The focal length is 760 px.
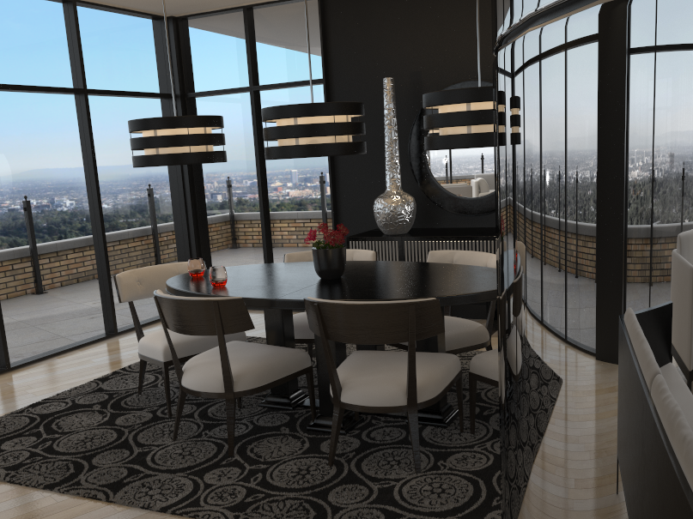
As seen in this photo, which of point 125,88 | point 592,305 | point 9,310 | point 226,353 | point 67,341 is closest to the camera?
point 592,305

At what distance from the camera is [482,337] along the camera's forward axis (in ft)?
14.0

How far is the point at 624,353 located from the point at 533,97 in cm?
12

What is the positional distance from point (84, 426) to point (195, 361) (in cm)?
85

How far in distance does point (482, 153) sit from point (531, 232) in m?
5.89

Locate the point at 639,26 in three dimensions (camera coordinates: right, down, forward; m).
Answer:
(0.10, -0.08, 0.26)

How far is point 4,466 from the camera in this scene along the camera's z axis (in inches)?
145

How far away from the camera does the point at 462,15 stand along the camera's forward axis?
237 inches

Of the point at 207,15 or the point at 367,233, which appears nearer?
the point at 367,233

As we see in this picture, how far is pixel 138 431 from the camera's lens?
160 inches

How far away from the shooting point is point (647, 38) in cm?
26

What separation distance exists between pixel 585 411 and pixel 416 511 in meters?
2.81

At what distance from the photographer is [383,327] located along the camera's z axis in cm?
323

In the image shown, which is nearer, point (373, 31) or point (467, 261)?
point (467, 261)

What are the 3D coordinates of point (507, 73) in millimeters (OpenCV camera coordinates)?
(80, -92, 382)

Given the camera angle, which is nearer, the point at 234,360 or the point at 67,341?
the point at 234,360

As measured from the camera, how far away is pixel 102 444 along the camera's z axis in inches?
154

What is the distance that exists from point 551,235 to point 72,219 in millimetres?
6263

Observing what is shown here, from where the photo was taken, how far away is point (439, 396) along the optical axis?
11.2 feet

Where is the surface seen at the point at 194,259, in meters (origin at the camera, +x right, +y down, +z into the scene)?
(-0.89, 0.00, 4.47)

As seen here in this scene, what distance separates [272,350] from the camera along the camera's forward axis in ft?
12.9

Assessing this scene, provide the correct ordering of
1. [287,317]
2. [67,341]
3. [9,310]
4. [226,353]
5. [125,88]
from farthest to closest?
[125,88], [67,341], [9,310], [287,317], [226,353]

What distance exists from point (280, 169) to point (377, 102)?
1111 millimetres
